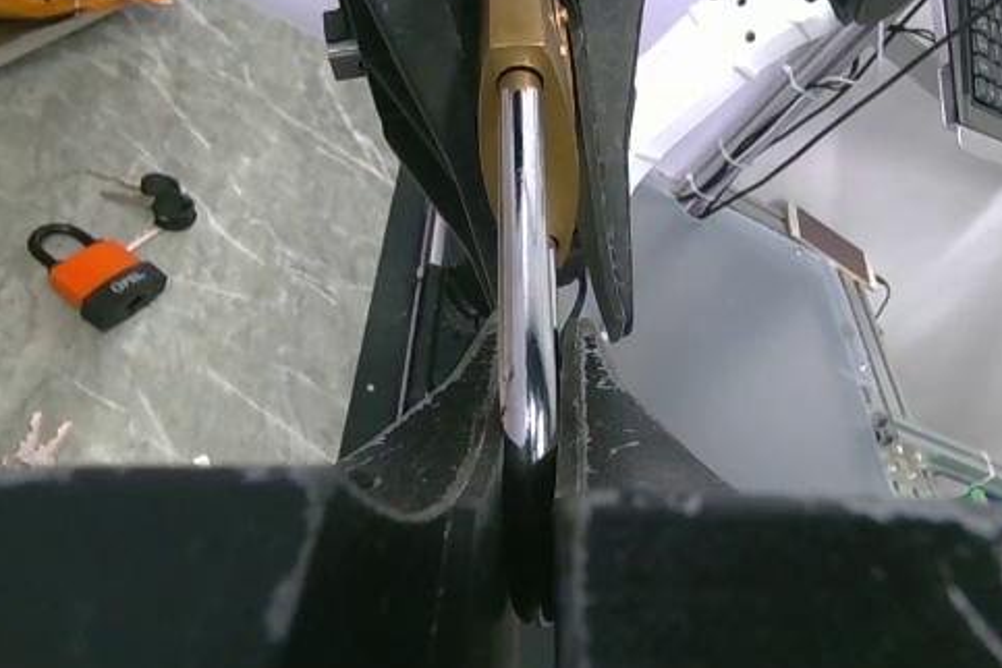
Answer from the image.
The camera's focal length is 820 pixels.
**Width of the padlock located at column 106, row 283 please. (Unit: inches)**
The breadth of the padlock located at column 106, row 283 is about 1.6 in.

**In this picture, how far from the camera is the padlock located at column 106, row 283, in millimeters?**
From where the picture was taken, the padlock located at column 106, row 283 is about 447 mm away.

